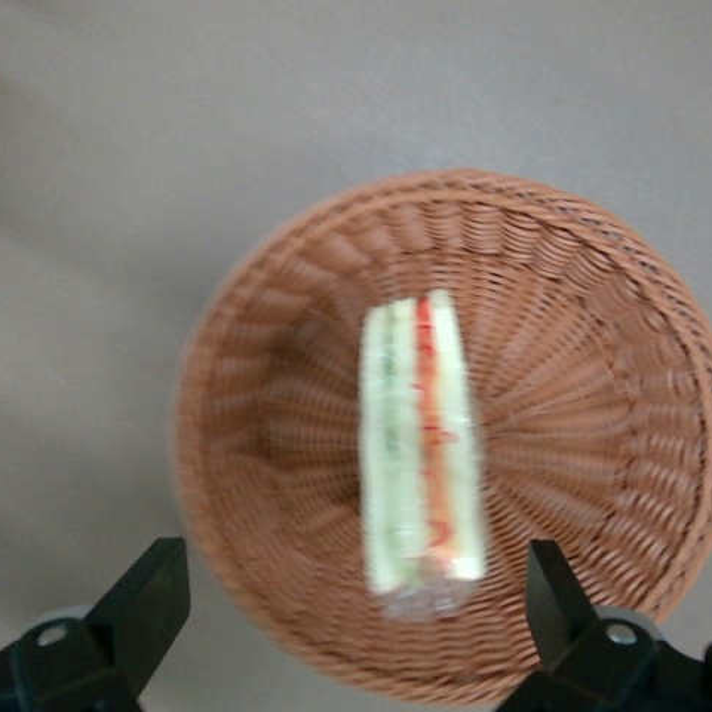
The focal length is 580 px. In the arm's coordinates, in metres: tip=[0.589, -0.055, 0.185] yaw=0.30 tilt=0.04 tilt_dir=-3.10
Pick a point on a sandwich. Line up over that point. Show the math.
Sandwich: pixel (424, 445)
Where the gripper would land: (385, 446)
Error right in the image ≈ 0.017 m
Error up in the image ≈ 0.001 m
Image right, in the arm's axes = (cos(yaw), sin(yaw)) = (cos(0.30), sin(0.30)) = (0.955, 0.296)
Image up, in the arm's axes = (-sin(yaw), cos(yaw)) = (-0.296, 0.955)
Move = error right * image right + error up * image up = 0.017 * (0.955, 0.296) + 0.001 * (-0.296, 0.955) = (0.016, 0.006) m
New position = tip + move = (0.589, -0.055) + (0.016, 0.006) = (0.605, -0.049) m
Distance to move = sqrt(0.016^2 + 0.006^2) = 0.017 m
Lined up before moving (within 0.02 m)? 0.017 < 0.02, so yes
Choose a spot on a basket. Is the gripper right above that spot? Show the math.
Basket: pixel (623, 445)
Where the gripper would land: (385, 446)
Error right in the image ≈ 0.132 m
Error up in the image ≈ -0.023 m
Image right, in the arm's axes = (cos(yaw), sin(yaw)) = (cos(0.30), sin(0.30)) = (0.955, 0.296)
Image up, in the arm's axes = (-sin(yaw), cos(yaw)) = (-0.296, 0.955)
Move = error right * image right + error up * image up = 0.132 * (0.955, 0.296) + (-0.023) * (-0.296, 0.955) = (0.133, 0.017) m
New position = tip + move = (0.589, -0.055) + (0.133, 0.017) = (0.722, -0.038) m
Distance to move = sqrt(0.133^2 + 0.017^2) = 0.134 m
Lined up (within 0.02 m)? 0.134 >= 0.02, so no
